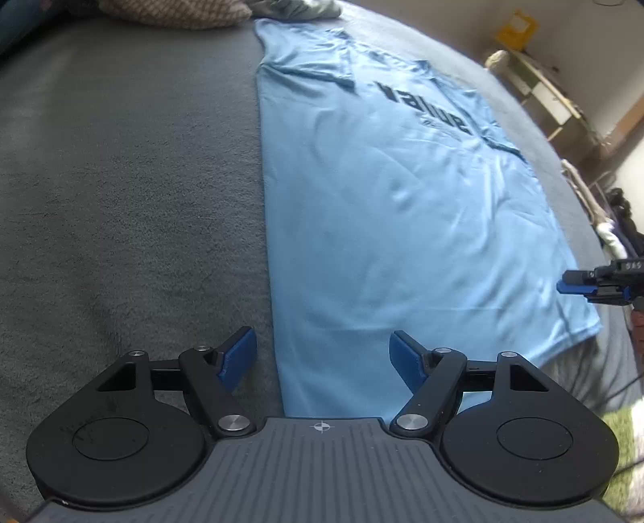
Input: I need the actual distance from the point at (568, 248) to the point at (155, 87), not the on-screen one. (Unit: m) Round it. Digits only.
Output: 0.62
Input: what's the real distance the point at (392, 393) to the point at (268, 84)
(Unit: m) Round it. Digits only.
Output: 0.30
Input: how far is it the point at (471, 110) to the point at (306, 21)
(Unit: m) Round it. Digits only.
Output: 0.36
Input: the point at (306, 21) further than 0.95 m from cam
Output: no
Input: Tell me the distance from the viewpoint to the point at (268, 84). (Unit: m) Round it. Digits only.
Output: 0.26
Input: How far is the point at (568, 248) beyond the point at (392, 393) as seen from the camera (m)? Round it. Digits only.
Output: 0.21
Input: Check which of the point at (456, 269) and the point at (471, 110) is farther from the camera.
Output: point at (471, 110)
